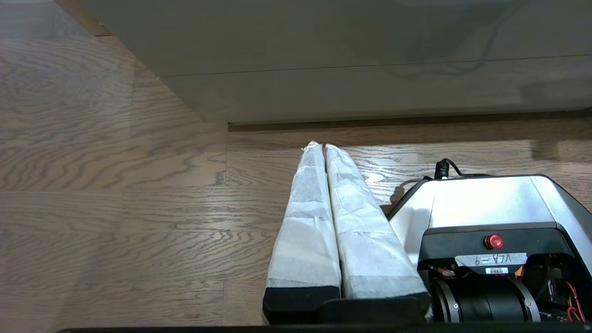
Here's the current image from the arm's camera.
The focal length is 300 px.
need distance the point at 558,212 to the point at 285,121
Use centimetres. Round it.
about 64 centimetres

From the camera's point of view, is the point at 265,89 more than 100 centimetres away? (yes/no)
no

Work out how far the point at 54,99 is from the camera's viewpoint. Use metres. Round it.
about 0.97 metres

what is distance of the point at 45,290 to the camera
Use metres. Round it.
about 0.86 metres

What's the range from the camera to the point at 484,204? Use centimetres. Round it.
about 59 centimetres

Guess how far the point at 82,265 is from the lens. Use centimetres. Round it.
about 87 centimetres

